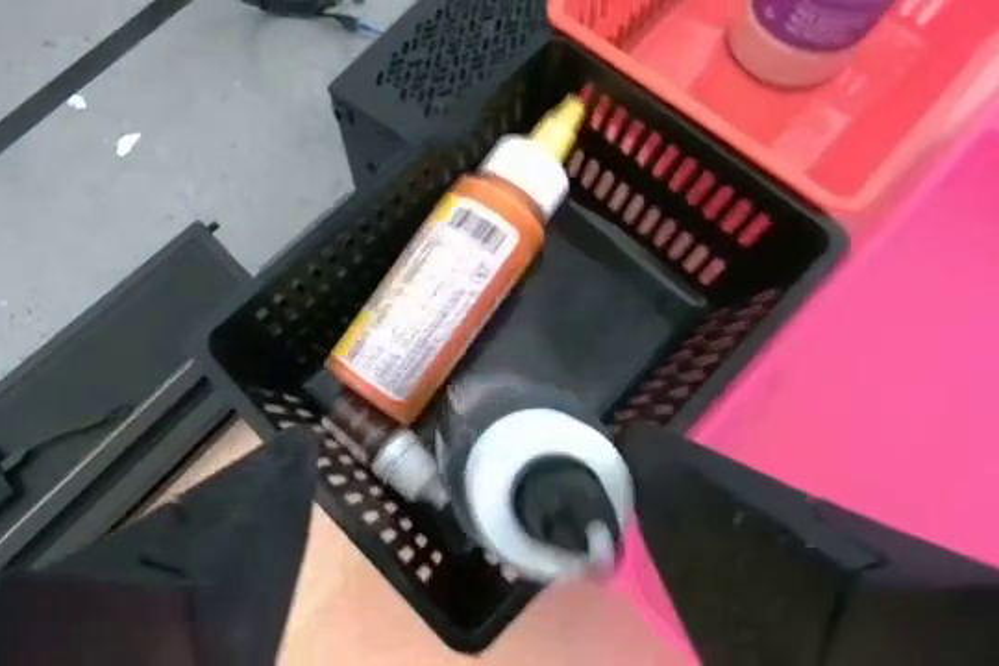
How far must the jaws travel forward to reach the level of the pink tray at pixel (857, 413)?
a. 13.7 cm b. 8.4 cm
b. 8.4 cm
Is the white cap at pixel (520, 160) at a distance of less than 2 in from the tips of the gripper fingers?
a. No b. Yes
a. No
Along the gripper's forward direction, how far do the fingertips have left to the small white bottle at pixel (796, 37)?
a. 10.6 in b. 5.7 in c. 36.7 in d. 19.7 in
b. 5.7 in
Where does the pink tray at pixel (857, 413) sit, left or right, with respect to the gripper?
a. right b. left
a. right
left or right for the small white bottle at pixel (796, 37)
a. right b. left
a. right
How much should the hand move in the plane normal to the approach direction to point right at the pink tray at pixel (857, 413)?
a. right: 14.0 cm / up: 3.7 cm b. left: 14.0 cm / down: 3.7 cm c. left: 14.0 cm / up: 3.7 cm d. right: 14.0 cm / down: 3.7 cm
d. right: 14.0 cm / down: 3.7 cm
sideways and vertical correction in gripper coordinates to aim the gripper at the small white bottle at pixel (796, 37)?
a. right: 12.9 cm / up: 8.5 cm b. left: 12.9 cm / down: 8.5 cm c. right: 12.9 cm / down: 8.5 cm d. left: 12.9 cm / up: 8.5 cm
a. right: 12.9 cm / up: 8.5 cm
